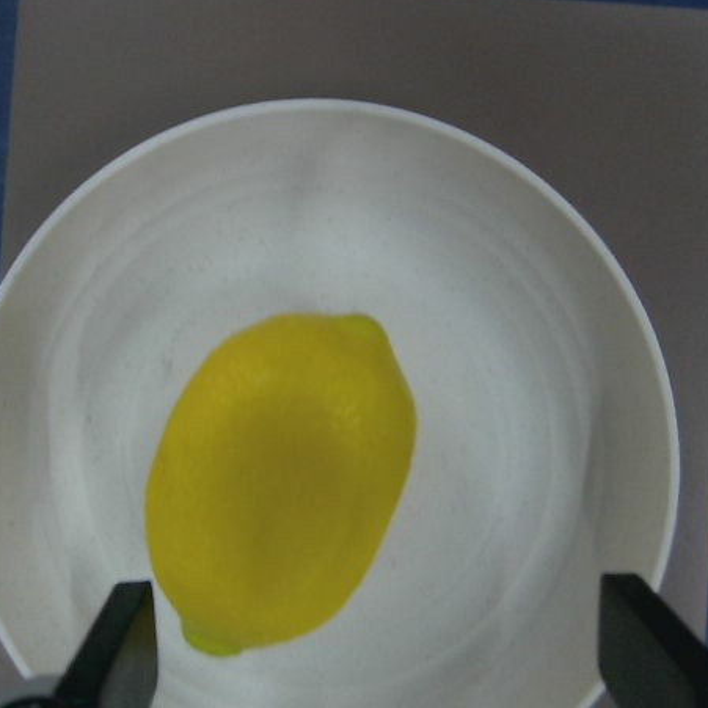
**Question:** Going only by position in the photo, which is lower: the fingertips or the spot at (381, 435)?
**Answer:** The fingertips

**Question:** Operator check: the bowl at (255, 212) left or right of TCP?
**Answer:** Left

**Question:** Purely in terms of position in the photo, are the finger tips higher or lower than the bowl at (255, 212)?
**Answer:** Lower

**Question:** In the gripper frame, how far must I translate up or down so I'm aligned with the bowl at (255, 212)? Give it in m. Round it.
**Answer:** 0.09 meters up

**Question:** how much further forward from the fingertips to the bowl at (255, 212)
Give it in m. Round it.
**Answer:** 0.07 meters

